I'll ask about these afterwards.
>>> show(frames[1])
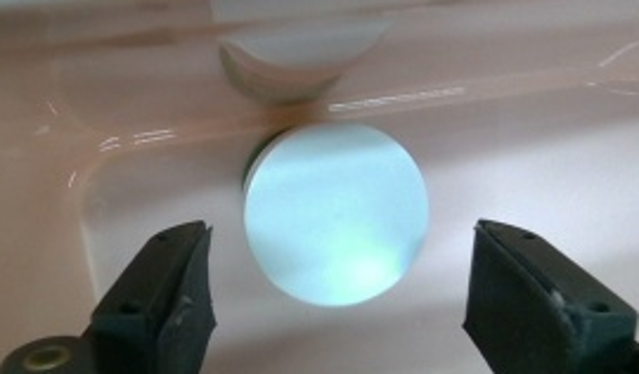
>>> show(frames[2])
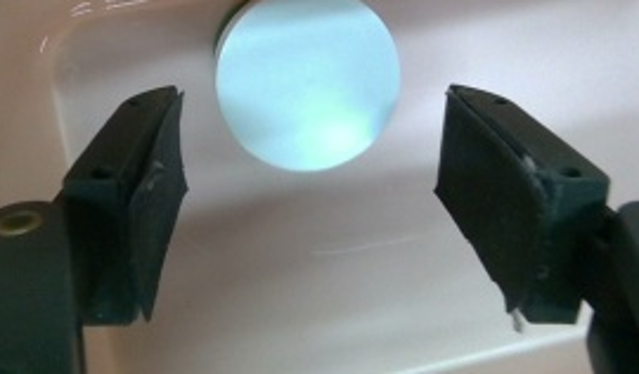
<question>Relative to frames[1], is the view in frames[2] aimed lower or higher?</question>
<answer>lower</answer>
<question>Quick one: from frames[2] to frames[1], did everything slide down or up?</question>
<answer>down</answer>
